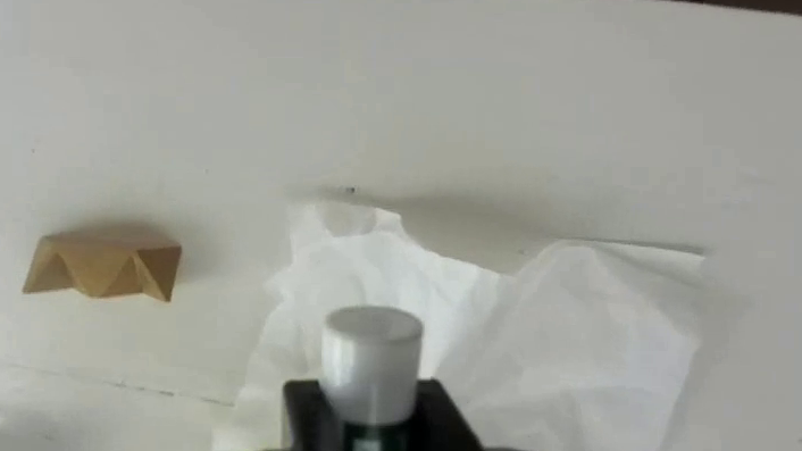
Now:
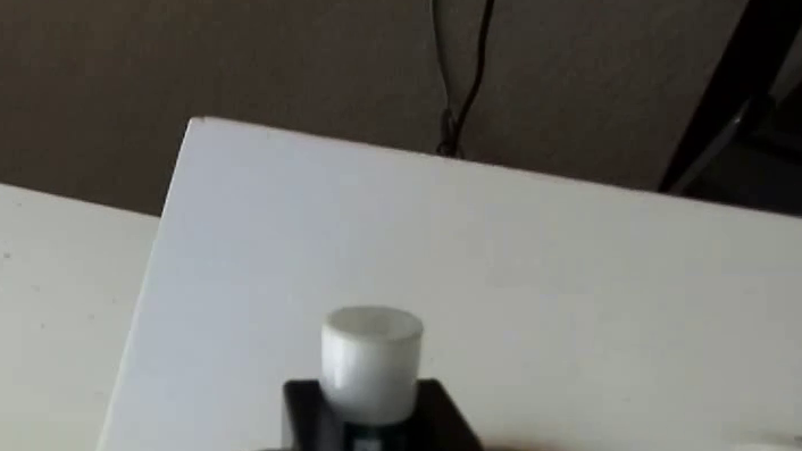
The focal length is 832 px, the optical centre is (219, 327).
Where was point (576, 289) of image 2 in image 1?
[151, 64]
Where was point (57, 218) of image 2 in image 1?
out of view
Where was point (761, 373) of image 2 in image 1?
[315, 131]
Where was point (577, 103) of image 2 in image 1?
out of view
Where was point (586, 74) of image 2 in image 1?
out of view
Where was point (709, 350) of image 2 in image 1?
[270, 114]
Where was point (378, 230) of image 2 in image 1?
out of view
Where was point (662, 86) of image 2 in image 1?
out of view
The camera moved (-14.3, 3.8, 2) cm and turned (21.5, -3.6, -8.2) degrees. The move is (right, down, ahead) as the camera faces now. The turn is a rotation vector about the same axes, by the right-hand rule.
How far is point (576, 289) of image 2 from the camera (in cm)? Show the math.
Match in image 1: (151, 64)
Lens distortion: small
Corrected for the turn = (151, 64) rotated by (-21.5, 3.6, 8.2) degrees = (220, 381)
Disparity in x = 220 - 576 = -356 px
Pixels from centre = 220 - 219 = 1 px
Depth = (focal length * move right - pixels from centre * move ahead) / disparity = (832 * (-14.3) - 1 * 2) / (-356) = (-11897.6 - 2) / (-356) = -11899.6 / (-356) = 33.4 cm
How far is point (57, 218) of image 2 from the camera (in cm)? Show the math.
Match in image 1: out of view, so can't triangulate
Estimated depth: about 62.4 cm
